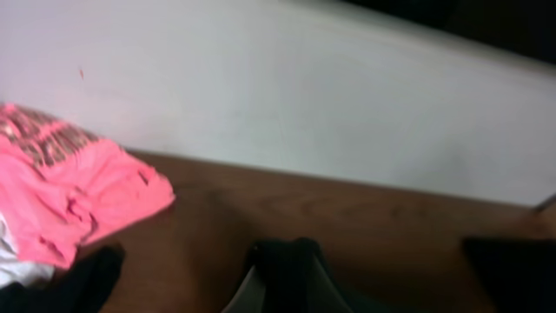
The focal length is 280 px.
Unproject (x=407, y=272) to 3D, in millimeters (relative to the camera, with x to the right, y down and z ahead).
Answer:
(266, 243, 589)

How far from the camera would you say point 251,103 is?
555 millimetres

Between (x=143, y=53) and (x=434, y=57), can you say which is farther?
(x=434, y=57)

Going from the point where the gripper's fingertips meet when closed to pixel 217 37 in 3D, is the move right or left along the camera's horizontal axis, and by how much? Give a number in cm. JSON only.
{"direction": "left", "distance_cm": 10.2}

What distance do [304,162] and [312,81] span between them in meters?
0.22

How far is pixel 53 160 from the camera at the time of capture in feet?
1.66

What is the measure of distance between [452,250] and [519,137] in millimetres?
320

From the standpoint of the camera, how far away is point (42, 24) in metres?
0.43

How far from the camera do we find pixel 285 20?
0.45 meters

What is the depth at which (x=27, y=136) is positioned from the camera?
50.4 cm

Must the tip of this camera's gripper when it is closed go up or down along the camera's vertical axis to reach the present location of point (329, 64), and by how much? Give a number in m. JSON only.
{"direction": "up", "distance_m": 0.201}

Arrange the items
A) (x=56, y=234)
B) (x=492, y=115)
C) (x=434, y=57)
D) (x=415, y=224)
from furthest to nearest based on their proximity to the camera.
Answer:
1. (x=415, y=224)
2. (x=492, y=115)
3. (x=434, y=57)
4. (x=56, y=234)

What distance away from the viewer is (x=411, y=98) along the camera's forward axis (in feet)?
1.89

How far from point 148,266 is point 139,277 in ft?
0.07

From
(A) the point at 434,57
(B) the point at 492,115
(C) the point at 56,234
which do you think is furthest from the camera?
(B) the point at 492,115

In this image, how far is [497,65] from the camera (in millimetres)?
542

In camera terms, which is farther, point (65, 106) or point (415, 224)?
point (415, 224)

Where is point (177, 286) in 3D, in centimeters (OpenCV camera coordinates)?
(-16.4, 20.7, 44.8)

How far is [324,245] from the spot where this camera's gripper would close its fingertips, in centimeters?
51.4

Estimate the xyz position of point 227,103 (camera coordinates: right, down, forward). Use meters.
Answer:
(-0.104, -0.103, 0.552)

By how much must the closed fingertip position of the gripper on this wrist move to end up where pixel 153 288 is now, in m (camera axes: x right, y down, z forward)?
(-0.197, 0.171, 0.341)

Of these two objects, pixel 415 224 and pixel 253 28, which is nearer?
pixel 253 28

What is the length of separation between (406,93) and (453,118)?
14.7 cm

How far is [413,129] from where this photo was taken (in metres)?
0.64

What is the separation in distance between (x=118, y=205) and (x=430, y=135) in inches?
26.37

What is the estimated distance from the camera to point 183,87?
0.52m

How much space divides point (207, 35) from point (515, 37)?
0.58 meters
